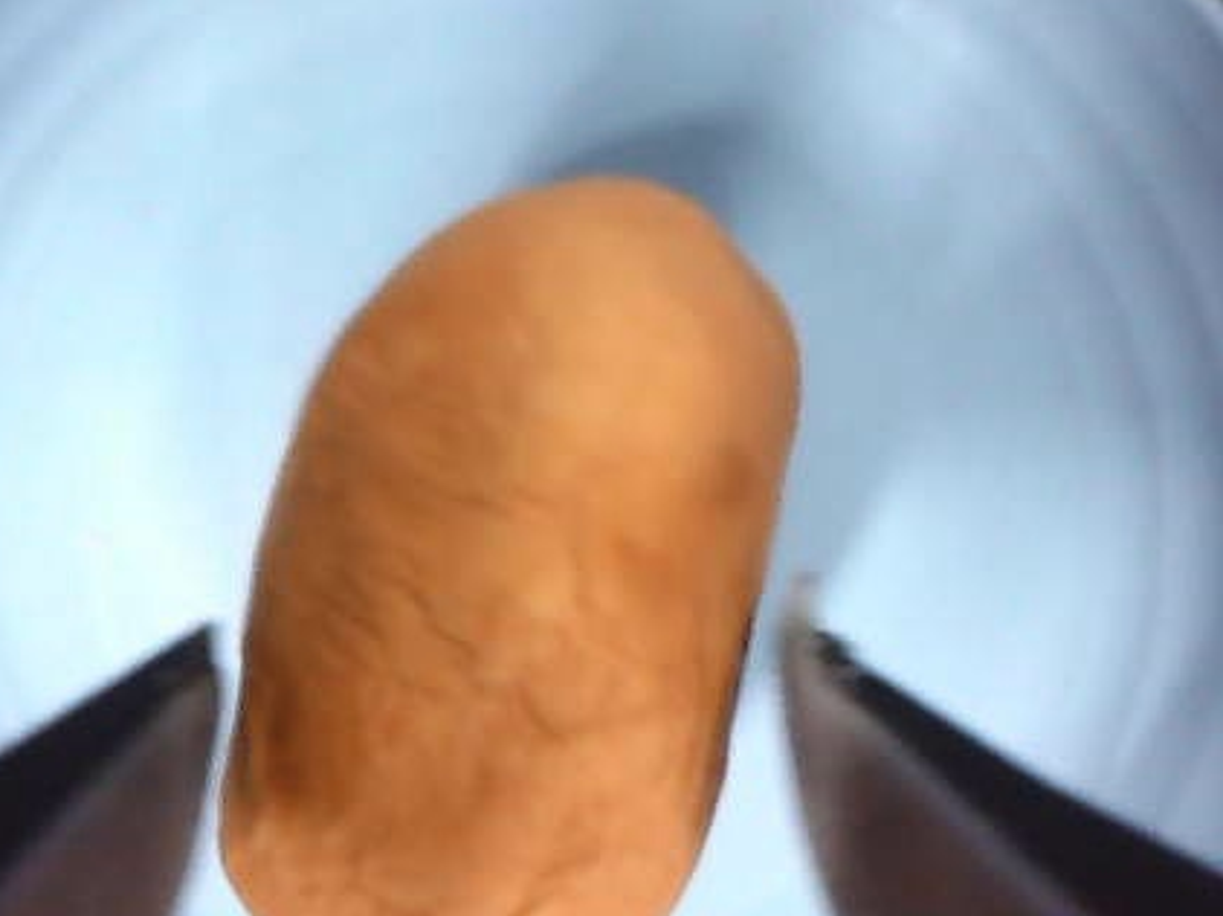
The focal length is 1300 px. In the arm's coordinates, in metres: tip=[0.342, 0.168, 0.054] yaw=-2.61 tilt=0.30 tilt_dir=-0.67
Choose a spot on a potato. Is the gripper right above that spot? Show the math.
Potato: pixel (514, 615)
Going straight down, the gripper lands at: (505, 657)
Offset right in the image ≈ 0.002 m
Offset up in the image ≈ 0.009 m
Image right, in the arm's axes = (cos(yaw), sin(yaw)) = (cos(-2.61), sin(-2.61)) = (-0.862, -0.507)
Image up, in the arm's axes = (-sin(yaw), cos(yaw)) = (0.507, -0.862)
Move = offset right × image right + offset up × image up = 0.002 × (-0.862, -0.507) + 0.009 × (0.507, -0.862) = (0.003, -0.009) m
Goal = tip + move = (0.342, 0.168) + (0.003, -0.009) = (0.345, 0.159) m
Distance to move = √(0.003² + (-0.009)²) = 0.009 m
Lined up (within 0.02 m)? 0.009 < 0.02, so yes
